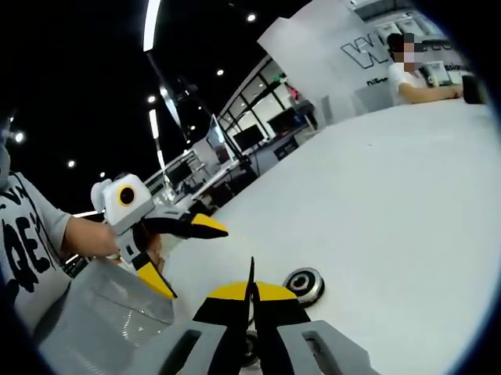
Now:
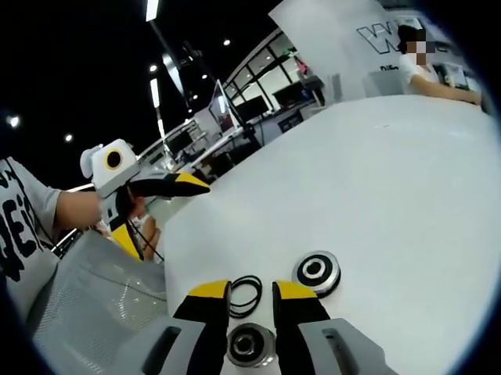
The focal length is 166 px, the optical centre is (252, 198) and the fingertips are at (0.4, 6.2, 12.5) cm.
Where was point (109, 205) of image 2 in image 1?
[127, 242]
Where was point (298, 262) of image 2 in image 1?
[287, 279]
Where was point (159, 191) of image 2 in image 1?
[175, 230]
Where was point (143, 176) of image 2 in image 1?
[158, 213]
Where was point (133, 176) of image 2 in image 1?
[147, 213]
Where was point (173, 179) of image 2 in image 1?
[189, 220]
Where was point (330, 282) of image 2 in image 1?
[313, 292]
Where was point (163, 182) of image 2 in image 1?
[179, 222]
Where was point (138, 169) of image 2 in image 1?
[151, 206]
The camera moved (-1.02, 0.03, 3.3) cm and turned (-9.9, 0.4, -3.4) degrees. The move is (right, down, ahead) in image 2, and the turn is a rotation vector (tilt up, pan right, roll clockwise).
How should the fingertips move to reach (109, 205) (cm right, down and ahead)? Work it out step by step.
Same point in image 1: (127, 242)
Lens distortion: too large to triangulate
Depth by eye ≈ 15.1 cm
Right of the camera ≈ -18.0 cm
Down from the camera ≈ 0.9 cm
From the fingertips = (right, down, depth) - fingertips = (-18.0, 0.9, 15.1) - (0.4, 6.2, 12.5) = (-18.4, -5.3, 2.6) cm
Is that point where the fingertips would close? no
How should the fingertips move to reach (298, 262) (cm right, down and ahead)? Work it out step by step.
Same point in image 1: (287, 279)
Lens distortion: small
Without the rotation = (287, 279) rotated by (9.9, -0.4, 3.4) degrees = (280, 248)
Parallax in x = 280 - 298 = -18 px
Pixels from centre = 280 - 252 = 28 px
Depth = (focal length · move right - pixels from centre · move ahead) / parallax = (166 · (-1.02) - 28 · 3.3) / (-18) = (-169.32 - 92.4) / (-18) = -261.72 / (-18) = 14.5 cm
Right of the camera ≈ 4.4 cm
Down from the camera ≈ 6.1 cm
From the fingertips = (right, down, depth) - fingertips = (4.4, 6.1, 14.5) - (0.4, 6.2, 12.5) = (4.0, -0.1, 2.0) cm
Is that point where the fingertips would close? no
